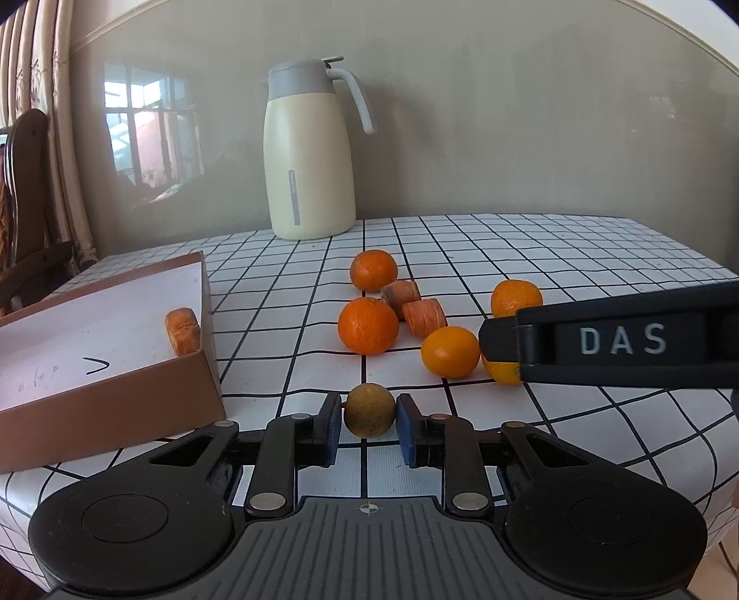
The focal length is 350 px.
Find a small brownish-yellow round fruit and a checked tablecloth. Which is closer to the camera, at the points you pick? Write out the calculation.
Small brownish-yellow round fruit: at (370, 410), depth ≈ 13.9 cm
Checked tablecloth: at (578, 258), depth ≈ 36.4 cm
Depths: 13.9 < 36.4
Closer: small brownish-yellow round fruit
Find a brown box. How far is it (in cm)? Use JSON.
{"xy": [139, 393], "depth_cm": 14.4}
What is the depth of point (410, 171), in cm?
56.8
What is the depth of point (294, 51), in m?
0.461
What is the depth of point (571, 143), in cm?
52.7
